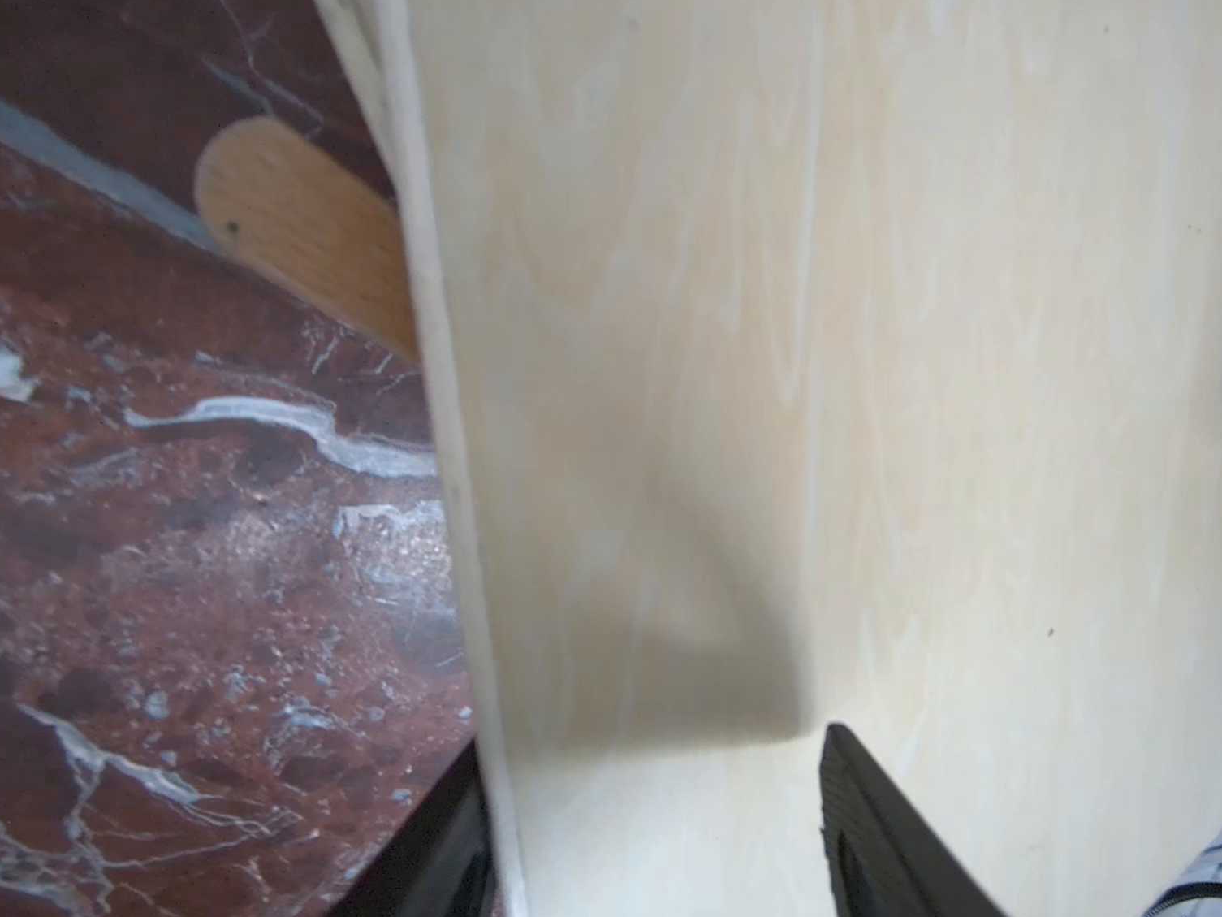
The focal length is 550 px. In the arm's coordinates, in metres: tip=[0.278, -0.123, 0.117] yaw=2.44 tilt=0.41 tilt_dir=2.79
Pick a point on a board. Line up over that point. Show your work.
Board: pixel (871, 250)
Where the gripper would land: (665, 751)
Gap right in the image ≈ 0.042 m
Gap up in the image ≈ 0.077 m
Image right, in the arm's axes = (cos(yaw), sin(yaw)) = (cos(2.44), sin(2.44)) = (-0.764, 0.645)
Image up, in the arm's axes = (-sin(yaw), cos(yaw)) = (-0.645, -0.764)
Move = gap right × image right + gap up × image up = 0.042 × (-0.764, 0.645) + 0.077 × (-0.645, -0.764) = (-0.082, -0.032) m
New position = tip + move = (0.278, -0.123) + (-0.082, -0.032) = (0.196, -0.155) m
Length of the move = √((-0.082)² + (-0.032)²) = 0.088 m
Lined up already (within 0.02 m)? 0.088 ≥ 0.02, so no
